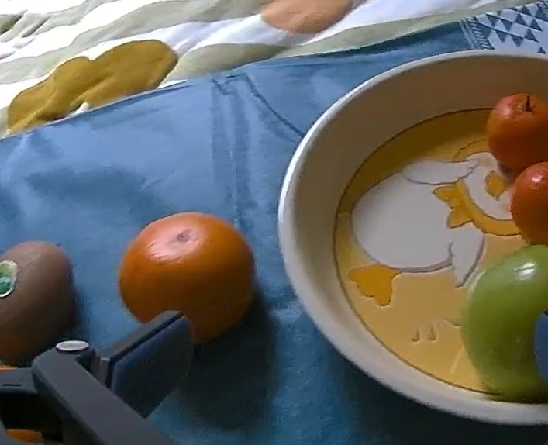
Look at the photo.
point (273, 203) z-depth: 301 mm.
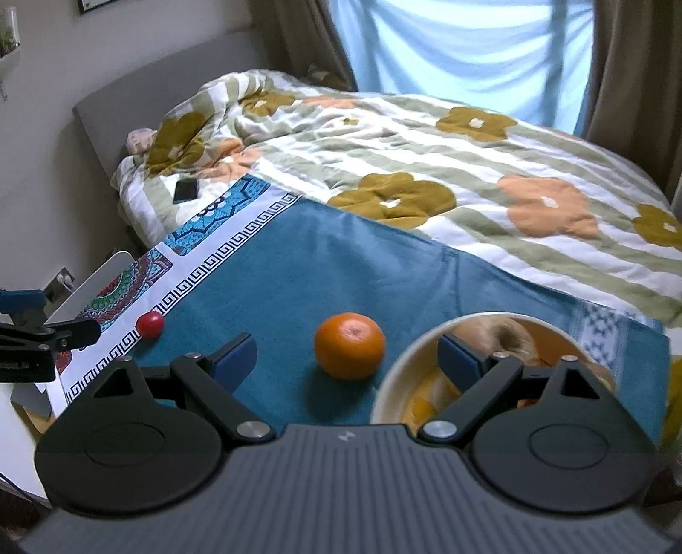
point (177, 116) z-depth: 980 mm.
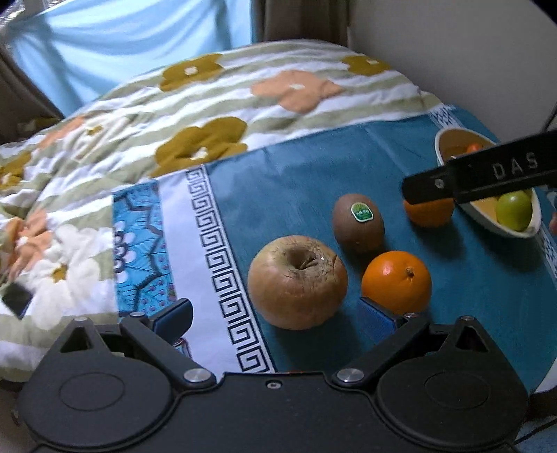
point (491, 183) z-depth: 91 mm.
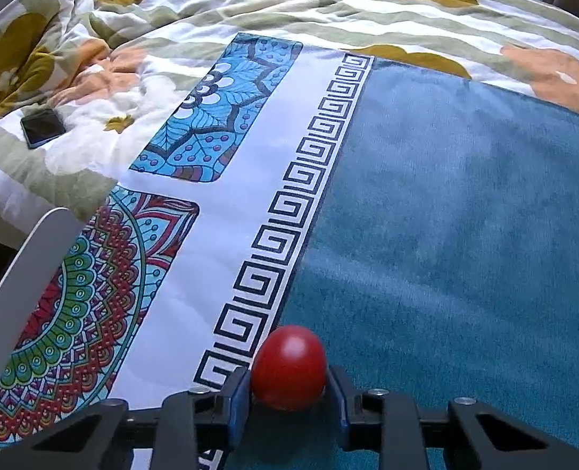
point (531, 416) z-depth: 147 mm.
